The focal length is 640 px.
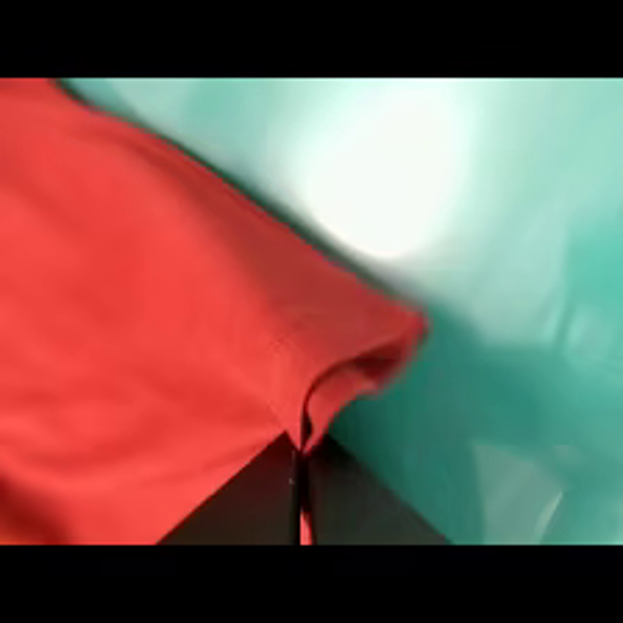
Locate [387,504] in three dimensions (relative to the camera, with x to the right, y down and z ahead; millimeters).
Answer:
(22, 29, 118)

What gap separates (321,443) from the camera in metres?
0.152

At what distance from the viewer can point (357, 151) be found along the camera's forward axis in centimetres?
19.6

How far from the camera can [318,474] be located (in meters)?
0.136

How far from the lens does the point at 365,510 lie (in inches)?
4.56

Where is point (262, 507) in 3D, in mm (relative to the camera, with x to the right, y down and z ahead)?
(-1, 30, 118)

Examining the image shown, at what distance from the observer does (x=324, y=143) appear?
20.0 centimetres

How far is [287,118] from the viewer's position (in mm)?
203

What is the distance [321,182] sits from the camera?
20.1cm

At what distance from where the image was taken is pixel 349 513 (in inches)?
4.54

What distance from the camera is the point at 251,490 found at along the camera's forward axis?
0.411 feet

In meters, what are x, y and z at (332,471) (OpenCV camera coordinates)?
(0.013, 0.027, 0.135)
